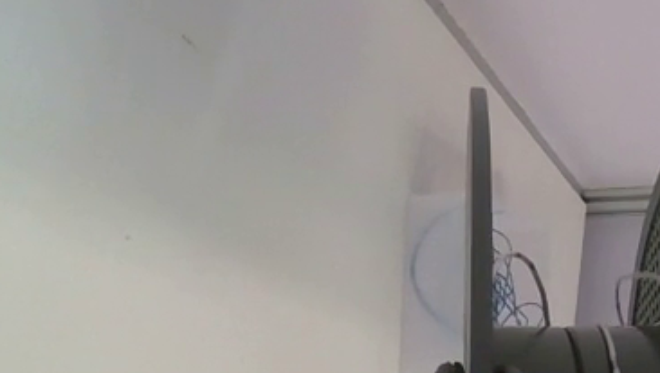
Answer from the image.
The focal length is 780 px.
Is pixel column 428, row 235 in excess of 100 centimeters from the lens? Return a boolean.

false

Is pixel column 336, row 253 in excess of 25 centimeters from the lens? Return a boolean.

true

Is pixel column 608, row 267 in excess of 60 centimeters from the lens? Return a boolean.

true

